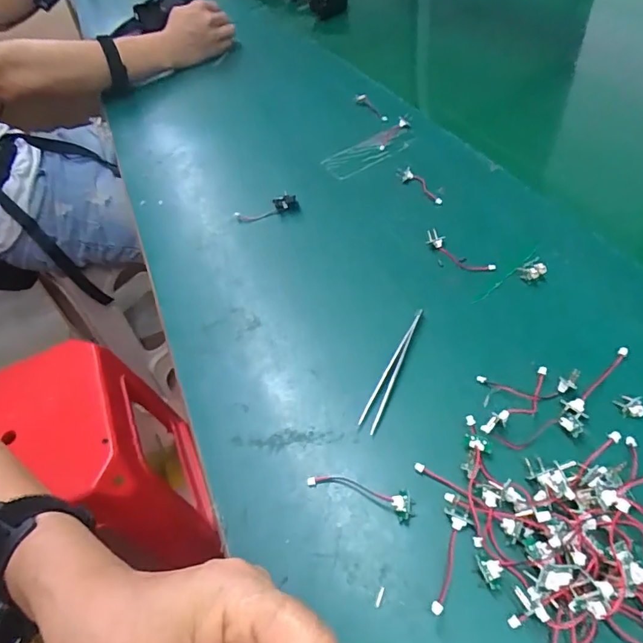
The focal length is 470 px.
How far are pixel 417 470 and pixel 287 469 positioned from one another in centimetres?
7.9

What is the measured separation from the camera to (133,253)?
99.6 cm

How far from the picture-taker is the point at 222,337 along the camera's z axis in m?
0.376

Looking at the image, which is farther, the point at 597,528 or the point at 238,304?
the point at 238,304

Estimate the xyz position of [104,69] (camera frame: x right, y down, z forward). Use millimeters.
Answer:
(-373, -433, 791)

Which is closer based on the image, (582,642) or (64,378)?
(582,642)

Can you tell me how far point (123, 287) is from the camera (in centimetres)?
155.9

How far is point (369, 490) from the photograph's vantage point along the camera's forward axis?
0.911 feet

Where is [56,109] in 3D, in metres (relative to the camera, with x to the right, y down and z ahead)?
(-0.637, -0.511, 1.104)

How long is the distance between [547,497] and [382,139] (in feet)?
1.368

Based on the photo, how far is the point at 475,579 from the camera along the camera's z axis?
0.243 metres

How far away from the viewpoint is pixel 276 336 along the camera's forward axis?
14.72 inches

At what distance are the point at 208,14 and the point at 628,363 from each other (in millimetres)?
855

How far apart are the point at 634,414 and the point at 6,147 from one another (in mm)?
1147

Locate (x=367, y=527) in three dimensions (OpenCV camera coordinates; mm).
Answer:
(26, 115, 265)

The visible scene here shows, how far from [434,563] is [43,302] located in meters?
2.075

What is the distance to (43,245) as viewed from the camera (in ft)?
3.083

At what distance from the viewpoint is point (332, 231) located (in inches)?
17.57

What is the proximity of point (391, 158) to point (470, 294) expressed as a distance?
0.707 feet

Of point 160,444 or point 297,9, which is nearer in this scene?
point 297,9

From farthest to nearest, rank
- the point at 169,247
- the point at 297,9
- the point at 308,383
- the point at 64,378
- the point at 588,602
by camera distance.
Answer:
the point at 297,9
the point at 64,378
the point at 169,247
the point at 308,383
the point at 588,602

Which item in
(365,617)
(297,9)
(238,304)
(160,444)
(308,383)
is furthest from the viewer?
(160,444)

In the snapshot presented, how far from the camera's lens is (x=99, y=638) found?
18.8cm
